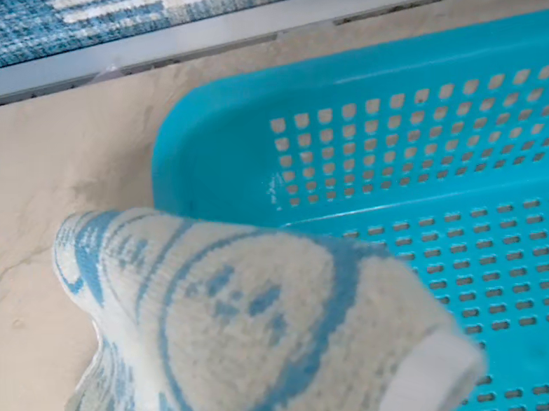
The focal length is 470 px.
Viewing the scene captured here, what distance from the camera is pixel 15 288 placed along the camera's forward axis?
0.31 meters

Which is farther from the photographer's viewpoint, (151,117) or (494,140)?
(151,117)

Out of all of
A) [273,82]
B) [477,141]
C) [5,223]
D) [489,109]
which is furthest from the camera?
[5,223]

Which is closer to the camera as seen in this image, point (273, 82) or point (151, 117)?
point (273, 82)

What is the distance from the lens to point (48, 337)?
0.986 ft

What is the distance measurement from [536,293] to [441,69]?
0.472 ft

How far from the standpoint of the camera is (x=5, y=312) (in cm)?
30.8

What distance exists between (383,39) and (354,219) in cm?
11.3

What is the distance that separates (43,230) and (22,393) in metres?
0.10

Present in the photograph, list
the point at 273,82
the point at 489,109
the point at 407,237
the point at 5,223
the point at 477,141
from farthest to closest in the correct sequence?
the point at 5,223 → the point at 407,237 → the point at 477,141 → the point at 489,109 → the point at 273,82

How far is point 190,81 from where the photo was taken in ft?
1.09

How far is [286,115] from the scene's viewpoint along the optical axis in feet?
0.69

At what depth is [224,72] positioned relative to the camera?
1.085 feet

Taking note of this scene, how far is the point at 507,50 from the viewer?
0.20 metres

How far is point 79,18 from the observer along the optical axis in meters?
0.35

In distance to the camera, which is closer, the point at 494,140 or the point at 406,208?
the point at 494,140

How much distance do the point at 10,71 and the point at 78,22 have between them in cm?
6.3

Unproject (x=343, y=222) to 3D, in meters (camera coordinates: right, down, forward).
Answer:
(0.042, 0.011, 0.288)

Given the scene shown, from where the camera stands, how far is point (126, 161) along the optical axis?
32.5 cm

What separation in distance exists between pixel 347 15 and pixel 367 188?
134 mm

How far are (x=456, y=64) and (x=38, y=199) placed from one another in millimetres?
268

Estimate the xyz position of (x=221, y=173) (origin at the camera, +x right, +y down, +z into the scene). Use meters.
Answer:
(-0.025, -0.012, 0.224)

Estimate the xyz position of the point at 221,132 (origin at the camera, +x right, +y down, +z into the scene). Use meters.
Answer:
(-0.023, -0.028, 0.210)
